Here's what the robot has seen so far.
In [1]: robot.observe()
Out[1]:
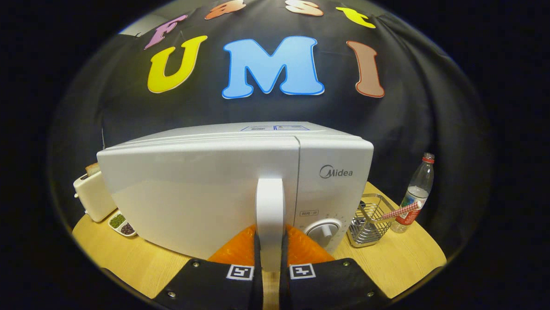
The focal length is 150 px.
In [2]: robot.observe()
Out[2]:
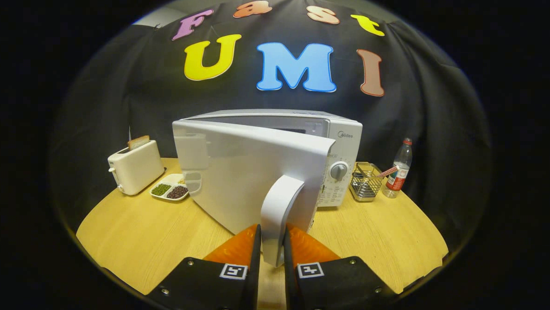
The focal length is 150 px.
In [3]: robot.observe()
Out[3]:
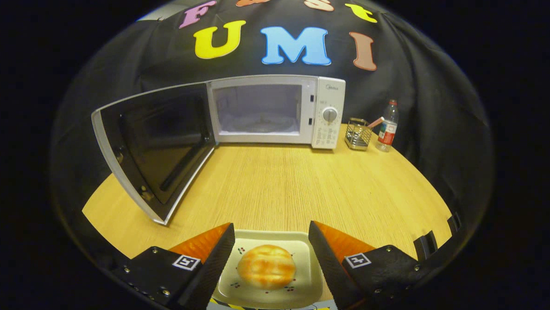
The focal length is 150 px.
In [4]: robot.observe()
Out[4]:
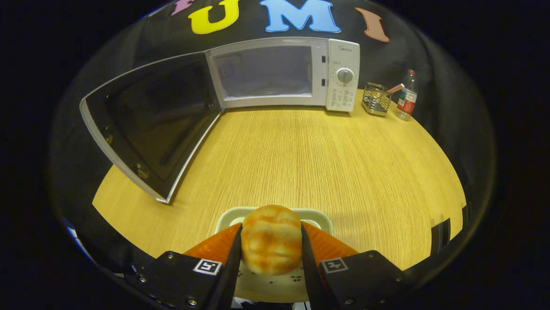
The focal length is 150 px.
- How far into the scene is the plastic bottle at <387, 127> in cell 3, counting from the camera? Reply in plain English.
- Relative to the camera, the plastic bottle at <387, 127> in cell 3 sits at a depth of 41.7 cm.
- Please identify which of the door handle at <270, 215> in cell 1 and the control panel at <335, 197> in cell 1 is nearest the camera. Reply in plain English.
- Between the door handle at <270, 215> in cell 1 and the control panel at <335, 197> in cell 1, the one more in the foreground is the door handle.
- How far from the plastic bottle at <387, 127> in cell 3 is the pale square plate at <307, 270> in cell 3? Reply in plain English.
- The pale square plate at <307, 270> in cell 3 and the plastic bottle at <387, 127> in cell 3 are 53.0 cm apart.
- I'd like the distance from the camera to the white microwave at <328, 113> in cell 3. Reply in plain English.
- The scene depth at the white microwave at <328, 113> in cell 3 is 37.4 cm.
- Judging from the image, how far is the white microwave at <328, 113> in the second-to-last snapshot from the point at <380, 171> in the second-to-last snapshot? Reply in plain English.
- From the white microwave at <328, 113> in the second-to-last snapshot to the point at <380, 171> in the second-to-last snapshot it is 23.7 cm.
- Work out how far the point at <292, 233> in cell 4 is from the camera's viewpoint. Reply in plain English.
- The camera sees the point at <292, 233> in cell 4 at a depth of 11.0 cm.
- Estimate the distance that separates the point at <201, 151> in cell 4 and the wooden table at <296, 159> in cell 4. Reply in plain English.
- The estimated distance from the wooden table at <296, 159> in cell 4 to the point at <201, 151> in cell 4 is 21.9 cm.
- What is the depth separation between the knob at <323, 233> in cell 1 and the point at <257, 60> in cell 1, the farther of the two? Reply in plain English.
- Compared with the knob at <323, 233> in cell 1, the point at <257, 60> in cell 1 is farther from the lens by 29.9 cm.
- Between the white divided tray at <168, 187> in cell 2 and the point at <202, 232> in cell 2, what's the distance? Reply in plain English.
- The distance separating the white divided tray at <168, 187> in cell 2 and the point at <202, 232> in cell 2 is roughly 25.9 cm.
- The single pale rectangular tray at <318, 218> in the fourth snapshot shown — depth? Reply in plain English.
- The single pale rectangular tray at <318, 218> in the fourth snapshot shown has a depth from the camera of 17.9 cm.
